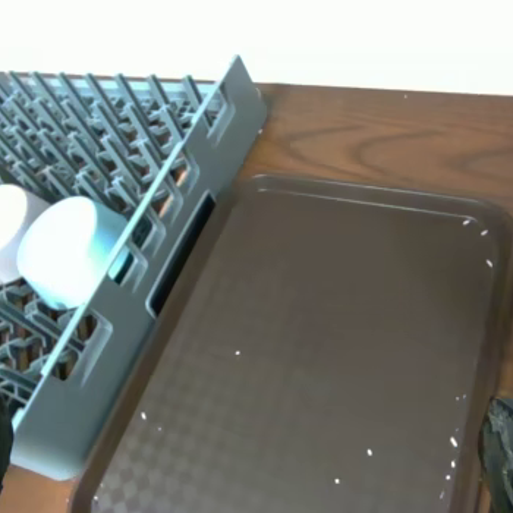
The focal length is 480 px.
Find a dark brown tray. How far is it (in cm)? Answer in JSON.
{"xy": [299, 424], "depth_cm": 39.3}
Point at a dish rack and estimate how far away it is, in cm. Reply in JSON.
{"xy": [182, 144], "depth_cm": 47.3}
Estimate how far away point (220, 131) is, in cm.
52.9
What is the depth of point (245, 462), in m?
0.390
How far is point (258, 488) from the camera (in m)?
0.377
